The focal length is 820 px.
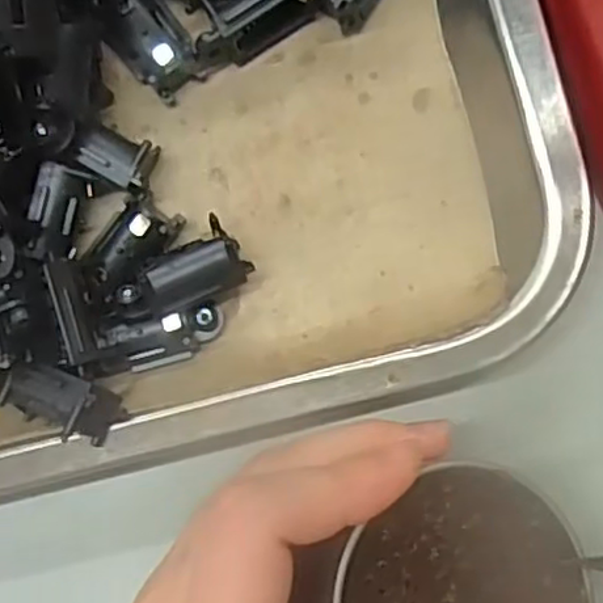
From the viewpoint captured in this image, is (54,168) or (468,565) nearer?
(468,565)

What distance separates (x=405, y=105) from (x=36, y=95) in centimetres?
9.9

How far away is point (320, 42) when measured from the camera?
0.230 m

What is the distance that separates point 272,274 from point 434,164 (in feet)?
0.177

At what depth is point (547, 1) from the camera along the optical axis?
21.0 centimetres

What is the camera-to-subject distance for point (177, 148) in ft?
0.756

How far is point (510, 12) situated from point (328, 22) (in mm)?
49

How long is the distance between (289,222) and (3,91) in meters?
0.081

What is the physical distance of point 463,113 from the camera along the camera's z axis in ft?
0.747

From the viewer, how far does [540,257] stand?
0.689 ft

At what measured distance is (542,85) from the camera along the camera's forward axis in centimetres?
20.9

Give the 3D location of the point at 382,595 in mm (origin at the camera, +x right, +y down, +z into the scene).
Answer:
(17, 63, 178)

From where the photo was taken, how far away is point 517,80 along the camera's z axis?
211 mm

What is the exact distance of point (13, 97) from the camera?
0.196m

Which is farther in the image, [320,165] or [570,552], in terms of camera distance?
[320,165]

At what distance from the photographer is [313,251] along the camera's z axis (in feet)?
0.748

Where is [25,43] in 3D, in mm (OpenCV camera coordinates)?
(-65, -61, 192)

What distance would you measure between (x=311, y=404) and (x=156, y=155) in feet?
0.269

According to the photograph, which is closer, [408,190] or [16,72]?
[16,72]

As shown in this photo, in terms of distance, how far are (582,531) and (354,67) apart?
140mm

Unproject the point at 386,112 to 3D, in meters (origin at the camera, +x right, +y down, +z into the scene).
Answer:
(0.023, -0.052, 0.230)
